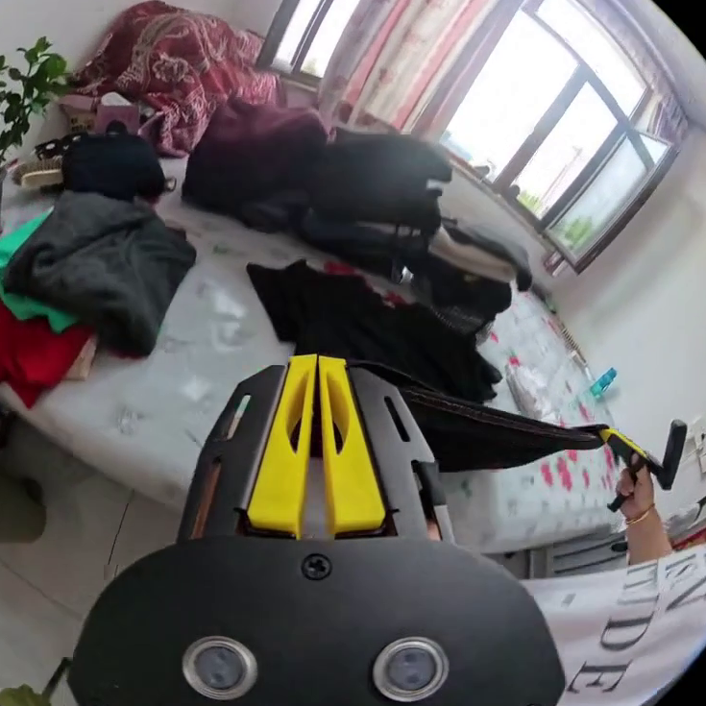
The range from the camera to the spot at pixel [131, 308] is 0.253 meters.
Out of the spot at pixel [179, 133] and the spot at pixel [135, 164], the one further from the camera is the spot at pixel [179, 133].
The estimated depth of the spot at pixel [513, 365] from the camera is 0.885 meters.
The z-distance from the camera to the spot at pixel [264, 251] is 0.575 meters.
The distance from the camera to the spot at pixel [418, 145] is 0.465 meters.
